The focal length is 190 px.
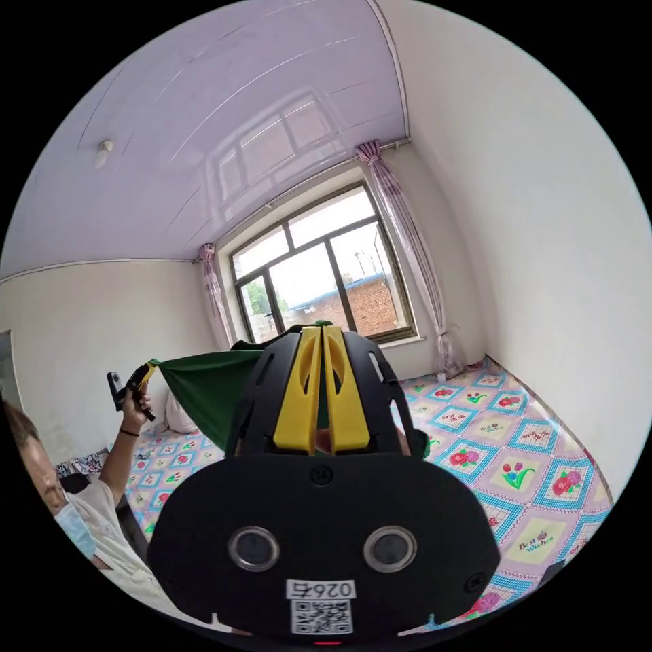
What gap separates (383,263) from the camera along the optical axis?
2092mm

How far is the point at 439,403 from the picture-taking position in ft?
4.330

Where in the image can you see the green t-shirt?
(204, 387)

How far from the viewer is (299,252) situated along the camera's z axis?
7.943ft

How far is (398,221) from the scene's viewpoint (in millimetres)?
1636

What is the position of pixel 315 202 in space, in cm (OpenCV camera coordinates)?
(-17.2, -169.2, 220.1)

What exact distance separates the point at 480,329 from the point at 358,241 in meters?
1.702

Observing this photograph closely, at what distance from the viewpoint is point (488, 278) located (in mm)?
1232

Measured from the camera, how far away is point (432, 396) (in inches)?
57.23

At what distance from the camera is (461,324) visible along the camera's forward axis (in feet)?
5.414

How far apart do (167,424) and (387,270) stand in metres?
3.614

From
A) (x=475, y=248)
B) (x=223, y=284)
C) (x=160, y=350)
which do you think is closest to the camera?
(x=475, y=248)

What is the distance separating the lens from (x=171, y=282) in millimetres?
2441

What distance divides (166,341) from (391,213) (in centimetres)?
337.7

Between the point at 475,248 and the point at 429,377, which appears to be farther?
the point at 429,377

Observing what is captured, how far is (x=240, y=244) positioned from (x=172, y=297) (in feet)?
4.554

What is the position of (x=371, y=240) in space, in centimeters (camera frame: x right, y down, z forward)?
(51.4, -106.4, 208.3)
